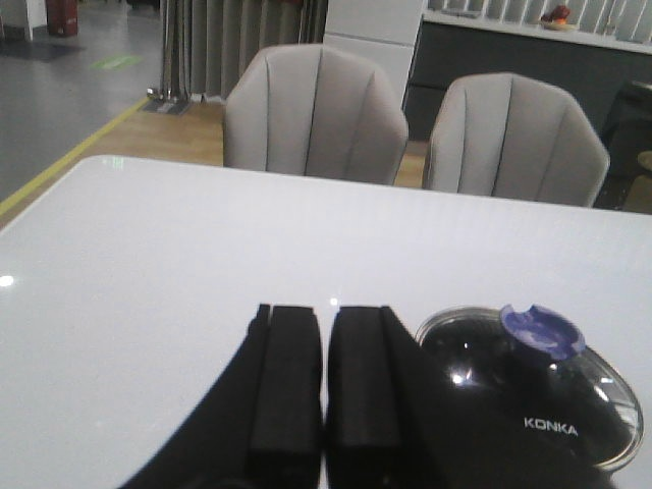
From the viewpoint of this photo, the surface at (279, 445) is 0.071 m away.
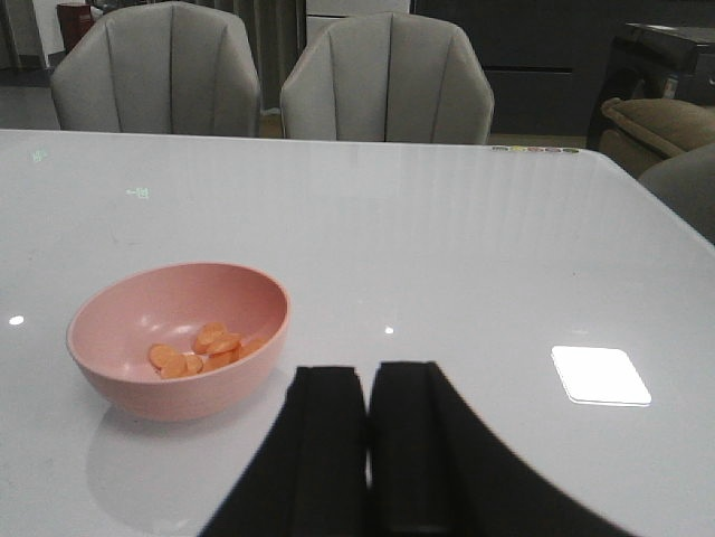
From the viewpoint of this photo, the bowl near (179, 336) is 0.410 m away.
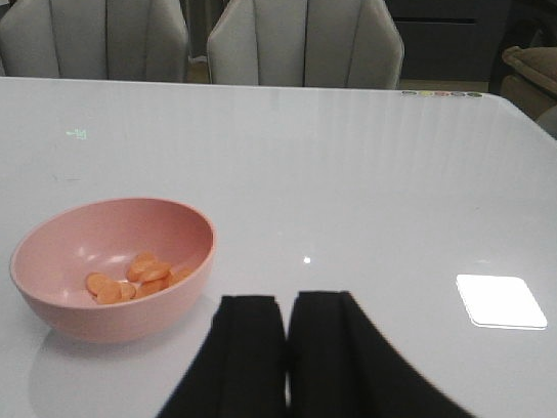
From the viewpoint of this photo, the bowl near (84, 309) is 0.298 m away.
